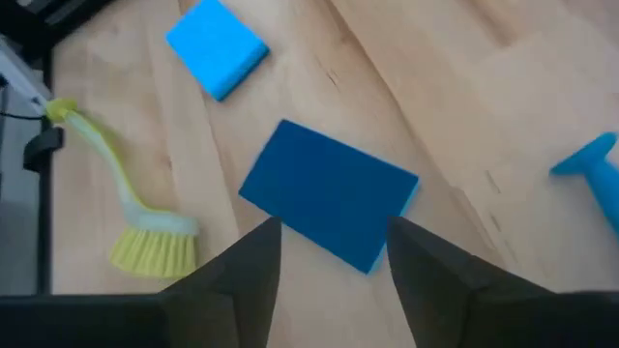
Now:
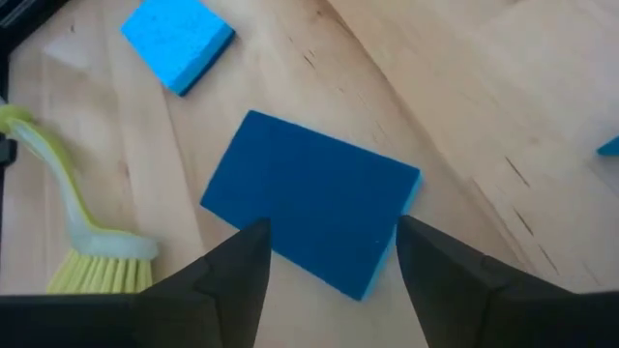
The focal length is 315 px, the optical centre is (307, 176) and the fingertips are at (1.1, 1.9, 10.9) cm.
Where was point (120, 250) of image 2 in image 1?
[168, 228]
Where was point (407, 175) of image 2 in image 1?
[408, 181]
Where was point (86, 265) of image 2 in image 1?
[144, 237]
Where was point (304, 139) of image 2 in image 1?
[326, 146]
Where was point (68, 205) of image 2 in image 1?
[120, 188]
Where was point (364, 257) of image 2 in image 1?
[371, 241]
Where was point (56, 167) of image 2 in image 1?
[109, 156]
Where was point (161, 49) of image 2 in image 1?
[203, 59]
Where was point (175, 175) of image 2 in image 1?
[214, 169]
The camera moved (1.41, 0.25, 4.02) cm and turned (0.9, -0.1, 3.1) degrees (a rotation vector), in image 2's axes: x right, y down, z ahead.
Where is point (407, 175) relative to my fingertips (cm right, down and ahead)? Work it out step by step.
In image 1: (408, 181)
Lens distortion: small
With the camera's turn undone = (408, 181) rotated by (-0.9, 0.1, -3.1) degrees = (409, 180)
Disparity in y = 180 - 175 = 5 px, too small to triangulate
Estimated depth ≈ 13.8 cm
Right of the camera = (x - centre x) · depth / focal length = (407 - 307) · 13.8 / 315 = 4.4 cm
Down from the camera = (y - centre y) · depth / focal length = (175 - 176) · 13.8 / 315 = 0.0 cm
Offset = (right, down, depth) - fingertips = (4.4, 0.0, 13.8) - (1.1, 1.9, 10.9) = (3.3, -1.9, 2.9) cm
Between the fingers? no
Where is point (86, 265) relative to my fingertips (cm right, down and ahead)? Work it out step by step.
In image 1: (144, 237)
Lens distortion: small
With the camera's turn undone = (144, 237) rotated by (-0.9, 0.1, -3.1) degrees = (148, 251)
Disparity in x = 148 - 86 = 62 px
Pixels from centre = 148 - 307 = -159 px
Depth = (focal length · move right - pixels from centre · move ahead) / disparity = (315 · 1.41 - (-159) · 4.02) / 62 = (444.15 - (-639.18)) / 62 = 1083.33 / 62 = 17.5 cm
Right of the camera = (x - centre x) · depth / focal length = (86 - 307) · 17.5 / 315 = -12.3 cm
Down from the camera = (y - centre y) · depth / focal length = (265 - 176) · 17.5 / 315 = 4.9 cm
Offset = (right, down, depth) - fingertips = (-12.3, 4.9, 17.5) - (1.1, 1.9, 10.9) = (-13.4, 3.0, 6.6) cm
Between the fingers? no
